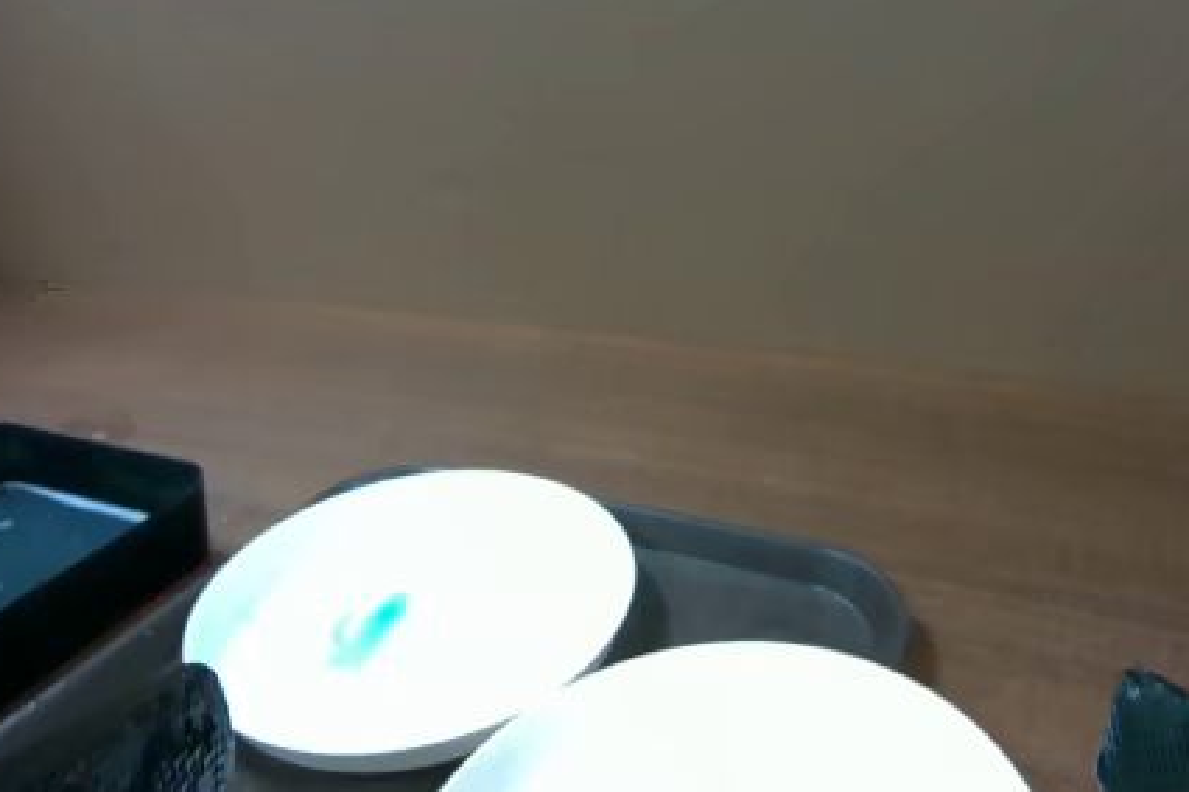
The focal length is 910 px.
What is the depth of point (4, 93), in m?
0.818
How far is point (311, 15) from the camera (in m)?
0.671
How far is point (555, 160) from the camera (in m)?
0.650
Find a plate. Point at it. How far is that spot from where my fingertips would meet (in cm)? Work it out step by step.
Where the fingertips would meet: pixel (664, 710), depth ≈ 9.5 cm
Plate: pixel (734, 762), depth ≈ 30.4 cm
Ahead = object depth - fingertip depth = 30.4 - 9.5 = 20.9 cm
Right of the fingertips ≈ 2.3 cm
Down from the fingertips ≈ 9.5 cm
Straight-line distance = sqrt(ahead^2 + right^2 + down^2) = sqrt(20.9^2 + 2.3^2 + 9.5^2) = 23.1 cm
